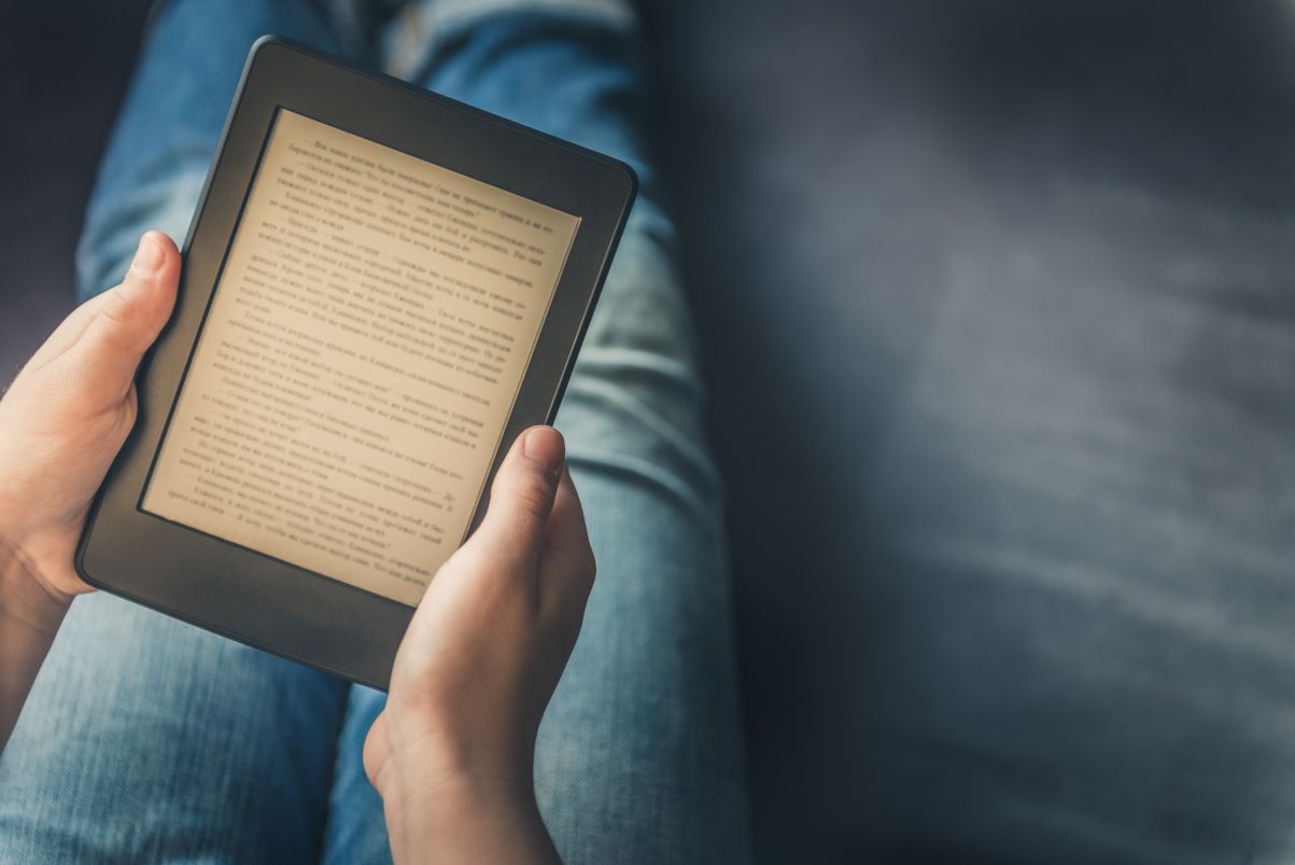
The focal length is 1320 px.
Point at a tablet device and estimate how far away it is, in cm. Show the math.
Location: (346, 360)
Opposite edges: (211, 629), (470, 110)
Size in pixels = sqrt((470 - 211)^2 + (629 - 110)^2) = 580 px
Real size: about 16.5 cm
Depth = focal length * real size / size in pixels = 1320 * 16.5 / 580 = 37.6 cm
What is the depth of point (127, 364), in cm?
37.6
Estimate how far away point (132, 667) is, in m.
0.423
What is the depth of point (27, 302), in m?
0.555
